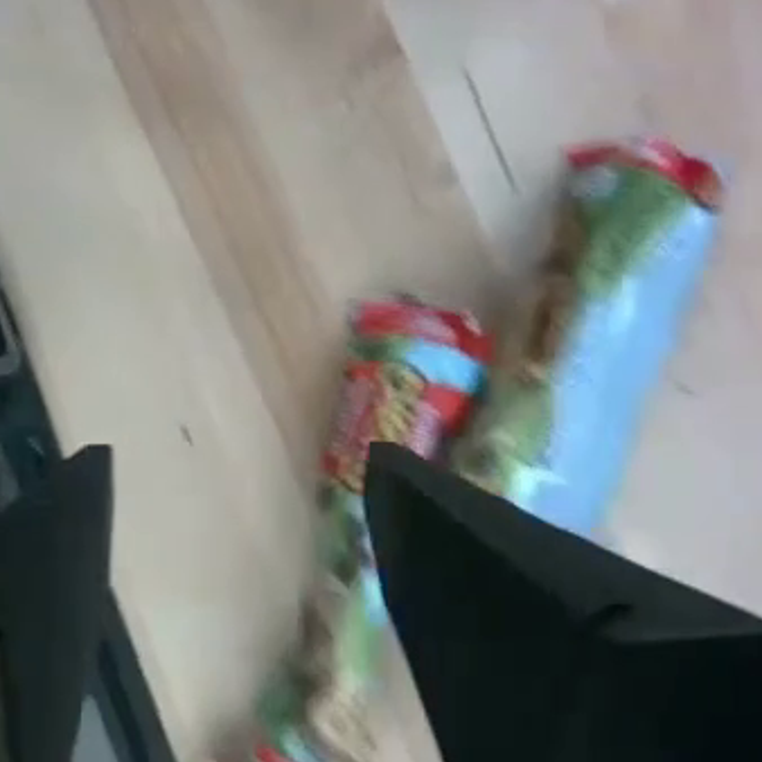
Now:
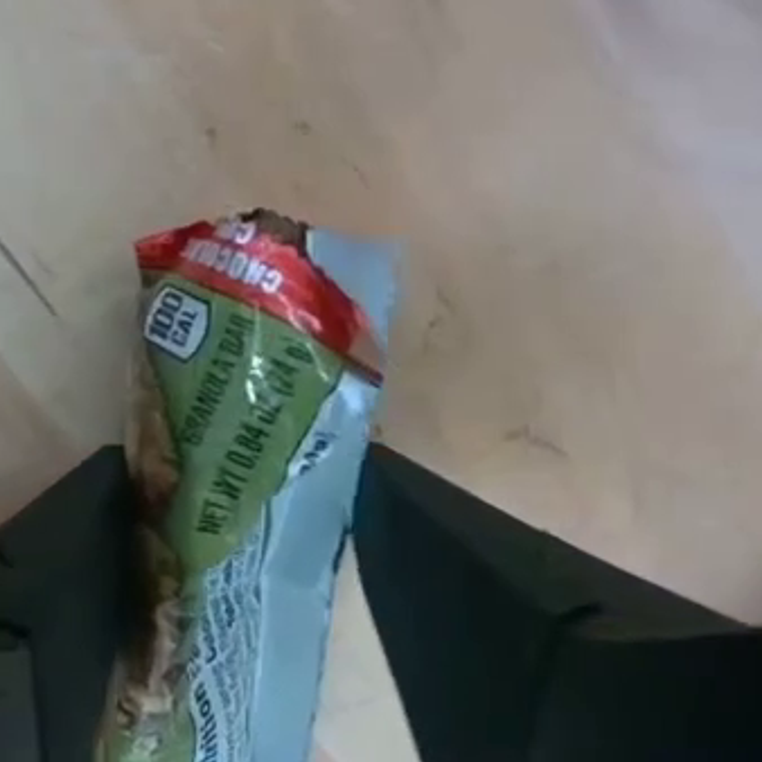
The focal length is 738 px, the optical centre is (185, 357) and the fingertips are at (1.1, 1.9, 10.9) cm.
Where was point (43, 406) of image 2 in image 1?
[489, 244]
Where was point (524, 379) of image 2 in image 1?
out of view
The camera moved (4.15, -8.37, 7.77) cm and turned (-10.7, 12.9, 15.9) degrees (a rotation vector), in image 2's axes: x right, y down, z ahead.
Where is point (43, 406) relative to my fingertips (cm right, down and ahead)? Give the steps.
In image 1: (489, 244)
Lens distortion: small
Without the rotation = (489, 244) rotated by (10.7, -12.9, -15.9) degrees = (261, 52)
Shift in y = 52 − 406 = -354 px
Pixels from centre = 52 − 357 = -305 px
Depth = (focal length × move down − pixels from centre × move ahead) ÷ shift = (738 × (-8.37) − (-305) × 7.77) ÷ (-354) = (-6177.06 − (-2369.85)) ÷ (-354) = -3807.21 ÷ (-354) = 10.8 cm
Right of the camera = (x − centre x) × depth ÷ focal length = (43 − 185) × 10.8 ÷ 738 = -2.1 cm
Down from the camera = (y − centre y) × depth ÷ focal length = (406 − 357) × 10.8 ÷ 738 = 0.7 cm
Offset = (right, down, depth) − fingertips = (-2.1, 0.7, 10.8) − (1.1, 1.9, 10.9) = (-3.2, -1.2, -0.1) cm
Between the fingers? maybe
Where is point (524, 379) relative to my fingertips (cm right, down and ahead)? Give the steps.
In image 1: out of view, so can't triangulate
Estimated depth ≈ 9.9 cm
Right of the camera = (x − centre x) × depth ÷ focal length = (524 − 185) × 9.9 ÷ 738 = 4.5 cm
Down from the camera = (y − centre y) × depth ÷ focal length = (379 − 357) × 9.9 ÷ 738 = 0.3 cm
Offset = (right, down, depth) − fingertips = (4.5, 0.3, 9.9) − (1.1, 1.9, 10.9) = (3.4, -1.6, -1.0) cm
Between the fingers? maybe
